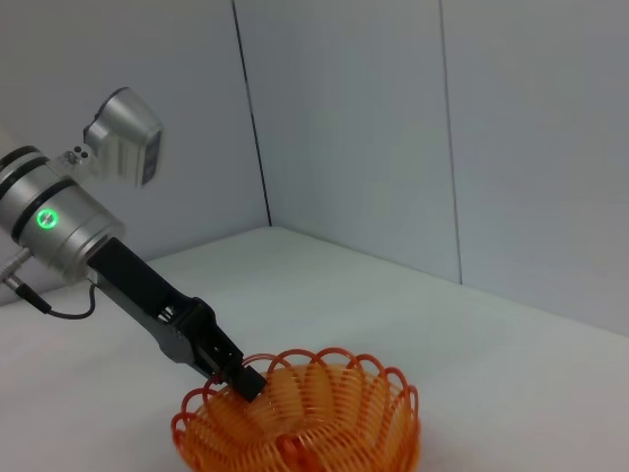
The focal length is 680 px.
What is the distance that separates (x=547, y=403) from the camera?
46.1 centimetres

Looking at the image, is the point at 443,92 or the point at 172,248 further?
the point at 172,248

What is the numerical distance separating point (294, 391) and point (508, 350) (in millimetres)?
182

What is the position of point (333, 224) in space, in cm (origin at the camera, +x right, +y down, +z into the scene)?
(2.4, -1.5, 85.8)

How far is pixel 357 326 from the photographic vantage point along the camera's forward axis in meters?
0.625

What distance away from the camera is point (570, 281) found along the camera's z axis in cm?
56.9

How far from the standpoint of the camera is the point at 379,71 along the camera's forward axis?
69.8cm

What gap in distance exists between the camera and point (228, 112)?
93.3 cm

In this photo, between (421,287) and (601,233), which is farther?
(421,287)

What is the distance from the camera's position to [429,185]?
0.683m

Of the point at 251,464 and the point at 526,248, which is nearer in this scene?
the point at 251,464

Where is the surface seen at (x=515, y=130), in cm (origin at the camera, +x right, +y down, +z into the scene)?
(16.7, -8.8, 56.8)

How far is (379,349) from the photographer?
22.67 inches

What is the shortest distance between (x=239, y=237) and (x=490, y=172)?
0.455 m

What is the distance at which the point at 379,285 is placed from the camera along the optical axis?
0.716 meters

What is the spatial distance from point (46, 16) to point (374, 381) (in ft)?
1.972

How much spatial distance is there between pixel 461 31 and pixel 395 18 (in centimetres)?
9.0
